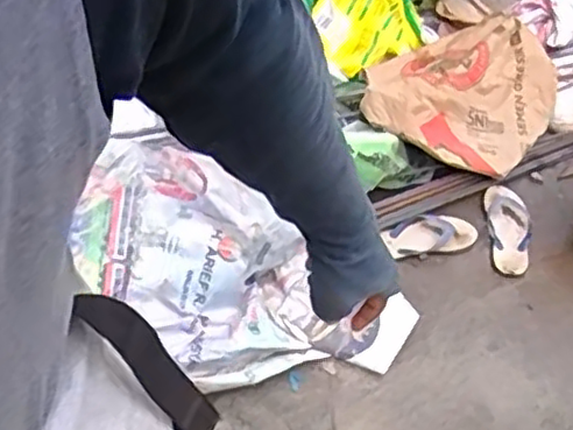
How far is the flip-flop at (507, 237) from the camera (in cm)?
169.3
